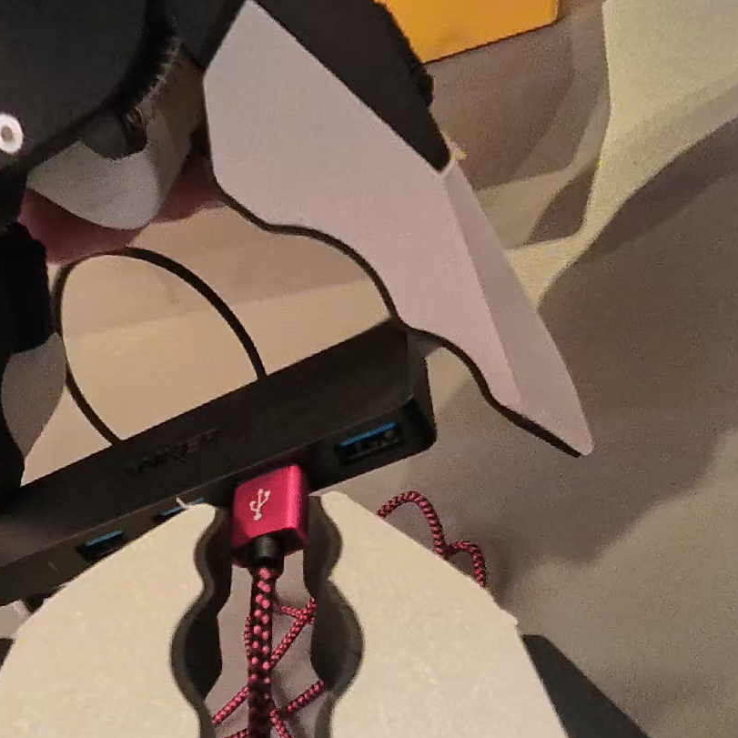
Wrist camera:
If you stretched a string from pixel 193,345 straight to pixel 336,414, how long would it be? Spell it out.

two hundred thirty-three millimetres

I want to know how far pixel 171,402 is from the camera. Spell it out.

three hundred thirty-six millimetres

Camera distance of pixel 706,12? Spell it out.

three hundred seventy-four millimetres

Pixel 336,414 — depth? Spell it out.

one hundred thirty-four millimetres

Range to pixel 193,345? Spell it out.

three hundred fifty-three millimetres

Which one's further back, pixel 436,614 or pixel 330,51?

pixel 330,51

Distance from pixel 330,51 to pixel 706,12? Spell it out.

two hundred ninety-one millimetres

